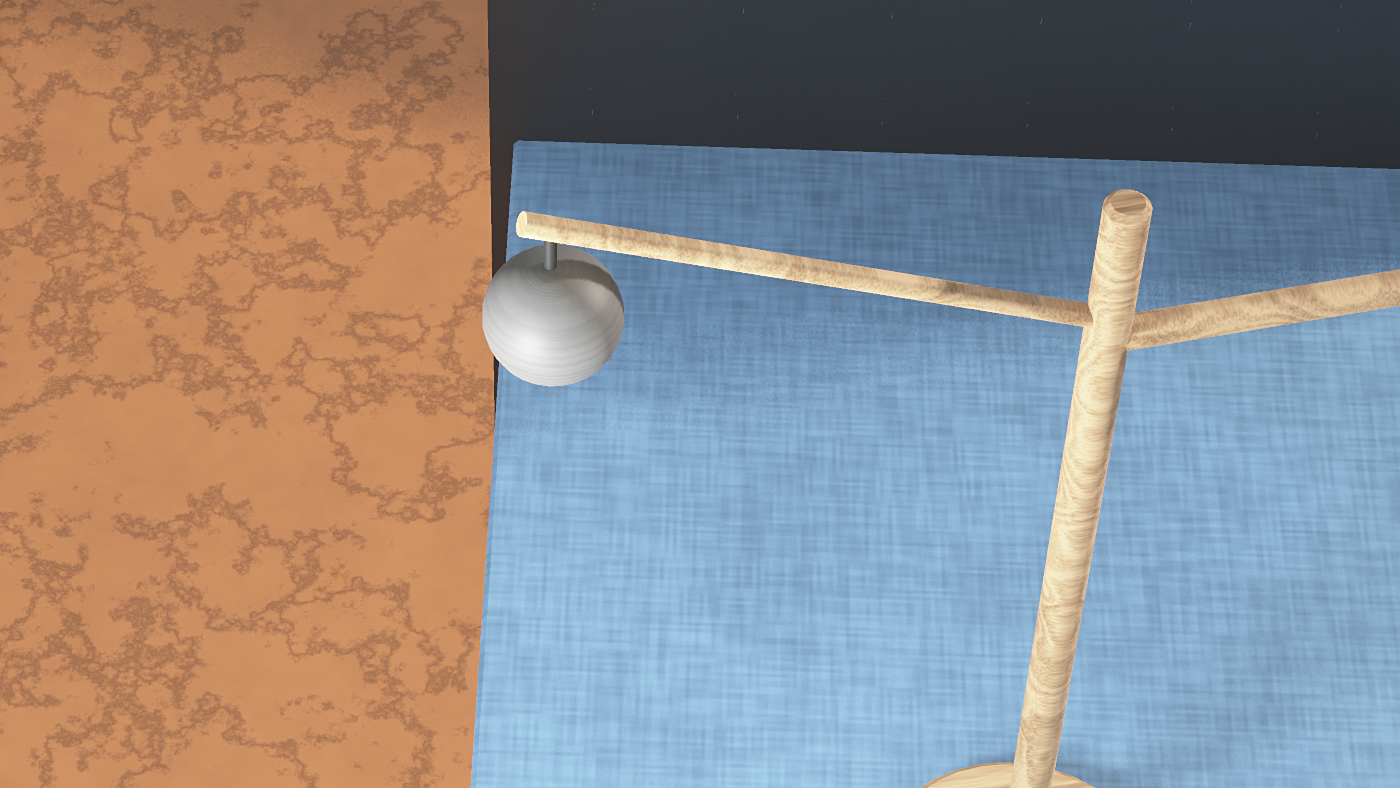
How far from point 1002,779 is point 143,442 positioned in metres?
1.32

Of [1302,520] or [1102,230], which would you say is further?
[1302,520]

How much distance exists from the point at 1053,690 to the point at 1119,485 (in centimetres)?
24.4

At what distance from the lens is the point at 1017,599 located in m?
1.45

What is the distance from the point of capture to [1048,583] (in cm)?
121.3

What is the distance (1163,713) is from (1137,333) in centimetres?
32.1

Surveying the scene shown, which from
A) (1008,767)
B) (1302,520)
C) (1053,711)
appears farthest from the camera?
(1302,520)

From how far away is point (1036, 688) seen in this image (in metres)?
1.25

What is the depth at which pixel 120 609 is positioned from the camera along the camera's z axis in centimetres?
250.3

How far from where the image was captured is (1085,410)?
3.758 ft

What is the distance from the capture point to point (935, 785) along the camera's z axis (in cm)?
137.1

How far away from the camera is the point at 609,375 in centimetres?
151.2

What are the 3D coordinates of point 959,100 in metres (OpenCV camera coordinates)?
(0.107, -0.121, 1.573)

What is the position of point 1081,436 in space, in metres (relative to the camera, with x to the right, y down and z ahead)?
(0.116, 0.013, 1.154)

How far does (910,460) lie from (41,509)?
119.0cm

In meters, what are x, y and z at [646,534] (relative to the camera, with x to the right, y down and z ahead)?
(-0.021, 0.054, 1.460)

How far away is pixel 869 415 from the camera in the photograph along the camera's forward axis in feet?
4.93

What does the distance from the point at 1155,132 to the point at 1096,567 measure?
8.71 inches

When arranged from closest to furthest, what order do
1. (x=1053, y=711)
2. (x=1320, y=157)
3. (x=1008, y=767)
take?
1. (x=1053, y=711)
2. (x=1008, y=767)
3. (x=1320, y=157)

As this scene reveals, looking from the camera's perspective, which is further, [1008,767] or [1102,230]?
[1008,767]

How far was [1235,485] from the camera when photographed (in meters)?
1.49

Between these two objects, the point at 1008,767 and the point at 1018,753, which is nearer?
the point at 1018,753

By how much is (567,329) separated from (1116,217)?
0.532 feet
